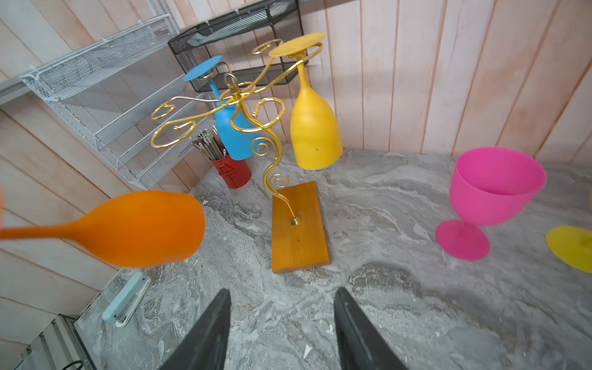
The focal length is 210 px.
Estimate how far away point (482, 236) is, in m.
0.364
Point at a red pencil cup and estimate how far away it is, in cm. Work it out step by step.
Pixel: (233, 170)
Edges: (225, 156), (243, 184)
Span in the image = sqrt((243 - 225)**2 + (184 - 156)**2) = 33 px
Physical span ~ 10.6 cm
Depth = focal length * physical span / span in the image = 210 * 10.6 / 33 = 67.5 cm
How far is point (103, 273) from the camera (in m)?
0.621
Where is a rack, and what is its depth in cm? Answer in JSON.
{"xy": [276, 14], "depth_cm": 38.5}
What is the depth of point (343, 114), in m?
0.597
